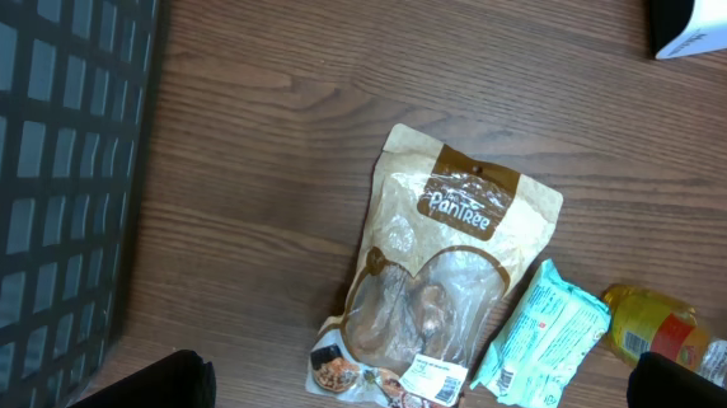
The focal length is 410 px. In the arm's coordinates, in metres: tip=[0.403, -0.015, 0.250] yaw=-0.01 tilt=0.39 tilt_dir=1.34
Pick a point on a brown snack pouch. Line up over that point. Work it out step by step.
Brown snack pouch: at (463, 215)
Going straight down, the gripper lands at: (380, 250)
Gap right in the picture ≈ 0.066 m
Gap up in the picture ≈ 0.027 m
Picture right, in the arm's axes = (cos(yaw), sin(yaw)) = (cos(-0.01), sin(-0.01)) = (1.000, -0.010)
Picture up, in the arm's axes = (-sin(yaw), cos(yaw)) = (0.010, 1.000)
Move = gap right · picture right + gap up · picture up = 0.066 · (1.000, -0.010) + 0.027 · (0.010, 1.000) = (0.066, 0.026) m
New position = tip + move = (0.403, -0.015) + (0.066, 0.026) = (0.469, 0.011) m
Distance to move = √(0.066² + 0.026²) = 0.071 m
Lined up already (within 0.02 m)? 0.071 ≥ 0.02, so no
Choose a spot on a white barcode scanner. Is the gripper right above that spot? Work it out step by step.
White barcode scanner: at (698, 26)
Going straight down, the gripper lands at: (380, 250)
Gap right in the picture ≈ 0.225 m
Gap up in the picture ≈ 0.166 m
Picture right, in the arm's axes = (cos(yaw), sin(yaw)) = (cos(-0.01), sin(-0.01)) = (1.000, -0.010)
Picture up, in the arm's axes = (-sin(yaw), cos(yaw)) = (0.010, 1.000)
Move = gap right · picture right + gap up · picture up = 0.225 · (1.000, -0.010) + 0.166 · (0.010, 1.000) = (0.227, 0.164) m
New position = tip + move = (0.403, -0.015) + (0.227, 0.164) = (0.630, 0.149) m
Distance to move = √(0.227² + 0.164²) = 0.280 m
Lined up (within 0.02 m)? 0.280 ≥ 0.02, so no
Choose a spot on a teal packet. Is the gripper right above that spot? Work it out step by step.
Teal packet: at (556, 326)
Going straight down, the gripper lands at: (380, 250)
Gap right in the picture ≈ 0.143 m
Gap up in the picture ≈ -0.063 m
Picture right, in the arm's axes = (cos(yaw), sin(yaw)) = (cos(-0.01), sin(-0.01)) = (1.000, -0.010)
Picture up, in the arm's axes = (-sin(yaw), cos(yaw)) = (0.010, 1.000)
Move = gap right · picture right + gap up · picture up = 0.143 · (1.000, -0.010) + (-0.063) · (0.010, 1.000) = (0.142, -0.064) m
New position = tip + move = (0.403, -0.015) + (0.142, -0.064) = (0.545, -0.079) m
Distance to move = √(0.142² + (-0.064)²) = 0.156 m
Lined up (within 0.02 m)? 0.156 ≥ 0.02, so no
